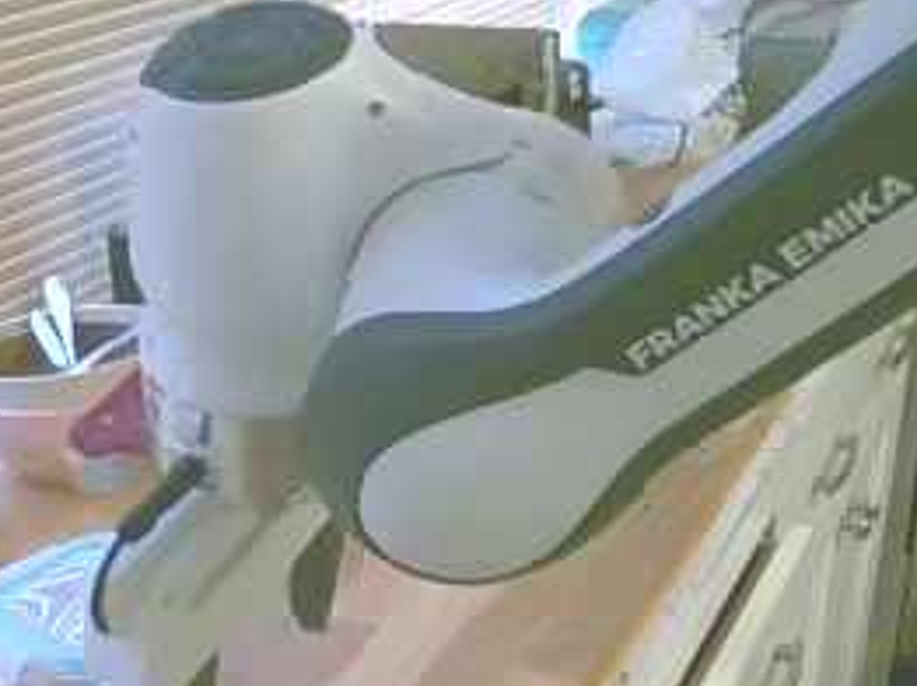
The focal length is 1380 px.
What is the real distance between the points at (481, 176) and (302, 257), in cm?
6.5
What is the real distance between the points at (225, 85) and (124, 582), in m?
0.19
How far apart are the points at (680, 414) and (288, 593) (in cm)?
35.1
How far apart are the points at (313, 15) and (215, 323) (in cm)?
10.9
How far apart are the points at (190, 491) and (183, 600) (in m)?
0.04
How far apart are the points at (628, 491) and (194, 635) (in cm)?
21.7
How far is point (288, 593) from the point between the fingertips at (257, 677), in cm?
4.6
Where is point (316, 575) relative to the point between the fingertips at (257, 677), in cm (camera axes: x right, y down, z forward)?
3.0, -5.2, -0.8
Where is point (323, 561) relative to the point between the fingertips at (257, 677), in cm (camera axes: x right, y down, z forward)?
3.3, -5.9, -1.7
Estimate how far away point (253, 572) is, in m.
0.59
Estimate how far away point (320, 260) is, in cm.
47.1
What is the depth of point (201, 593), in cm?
55.6
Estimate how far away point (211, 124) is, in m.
0.44
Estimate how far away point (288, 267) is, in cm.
46.7
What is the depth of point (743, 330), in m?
0.37
